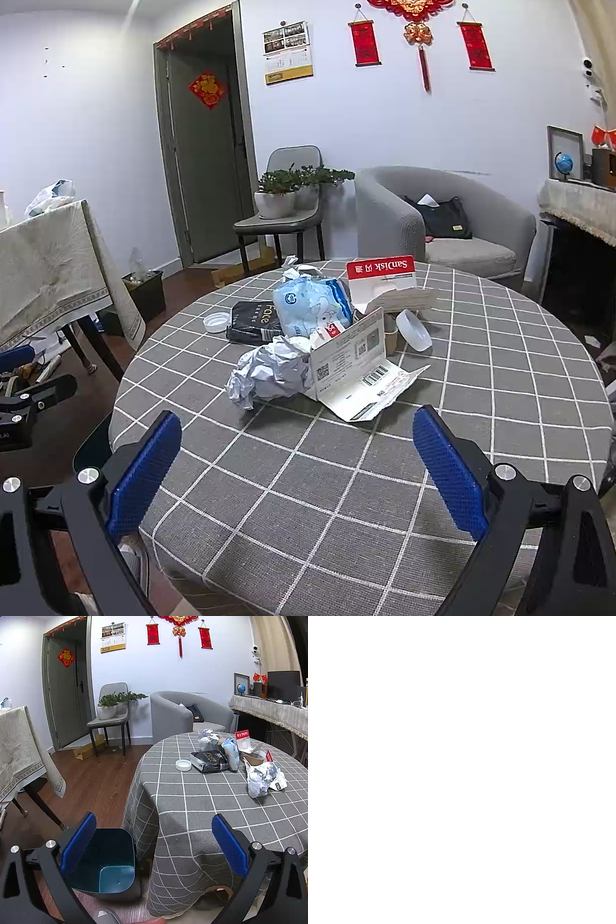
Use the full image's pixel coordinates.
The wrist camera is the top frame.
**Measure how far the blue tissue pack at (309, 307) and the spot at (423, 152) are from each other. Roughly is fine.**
155 cm

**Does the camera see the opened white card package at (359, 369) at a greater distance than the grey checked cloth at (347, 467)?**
yes

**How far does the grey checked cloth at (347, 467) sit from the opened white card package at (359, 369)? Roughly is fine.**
8 cm

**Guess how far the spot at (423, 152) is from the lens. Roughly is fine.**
142 cm

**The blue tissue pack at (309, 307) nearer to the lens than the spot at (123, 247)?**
yes

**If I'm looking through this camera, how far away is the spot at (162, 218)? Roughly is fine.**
222 cm

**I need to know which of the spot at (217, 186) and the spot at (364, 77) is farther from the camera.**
the spot at (217, 186)

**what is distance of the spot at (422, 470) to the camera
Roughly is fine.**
15 cm

